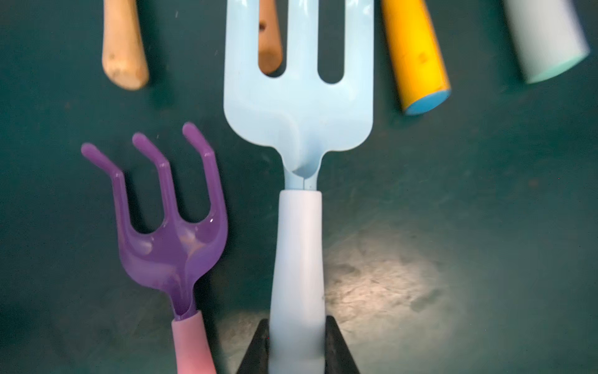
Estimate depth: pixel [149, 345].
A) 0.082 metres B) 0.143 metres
B) 0.143 metres
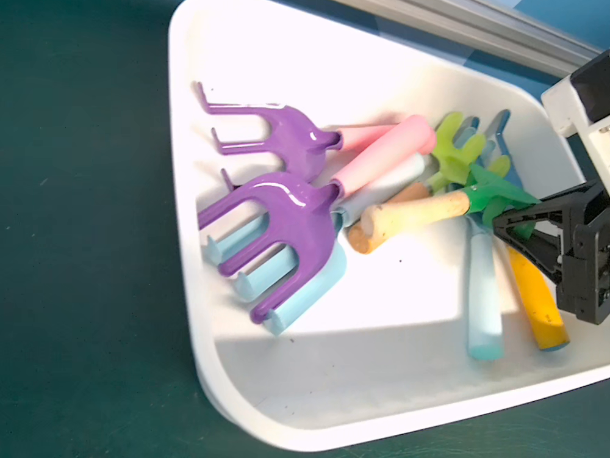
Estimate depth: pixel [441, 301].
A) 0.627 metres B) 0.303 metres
B) 0.303 metres
